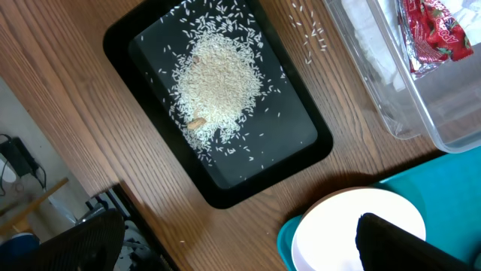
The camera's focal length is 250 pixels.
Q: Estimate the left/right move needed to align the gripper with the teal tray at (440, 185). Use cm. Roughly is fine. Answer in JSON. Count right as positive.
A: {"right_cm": 28}
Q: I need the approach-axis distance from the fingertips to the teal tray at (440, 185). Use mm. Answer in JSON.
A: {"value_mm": 208}
